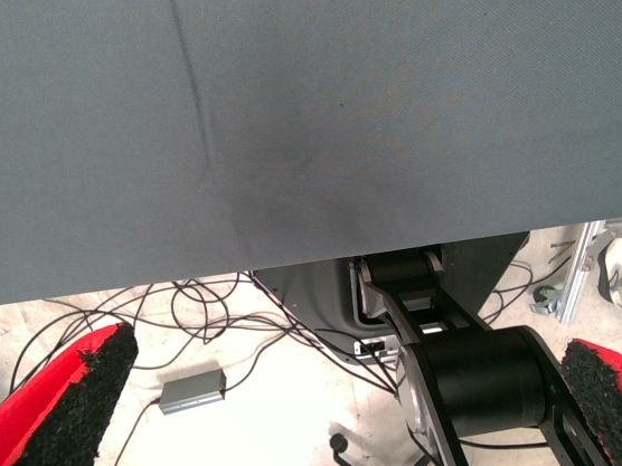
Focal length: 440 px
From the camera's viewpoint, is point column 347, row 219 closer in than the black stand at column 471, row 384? Yep.
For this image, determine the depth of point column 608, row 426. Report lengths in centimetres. 8.0 centimetres.
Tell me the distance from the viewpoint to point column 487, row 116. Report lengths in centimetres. 22.8 centimetres.
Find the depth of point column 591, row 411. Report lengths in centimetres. 8.6 centimetres.
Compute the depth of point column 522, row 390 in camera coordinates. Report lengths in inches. 19.8 inches.
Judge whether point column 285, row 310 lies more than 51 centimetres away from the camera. Yep.
